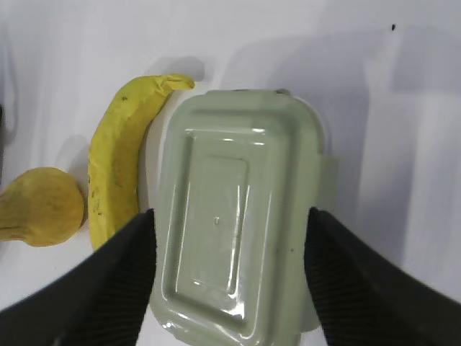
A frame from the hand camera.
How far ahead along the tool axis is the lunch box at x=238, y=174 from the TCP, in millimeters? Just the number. 63
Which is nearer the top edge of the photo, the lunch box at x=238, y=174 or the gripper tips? the lunch box at x=238, y=174
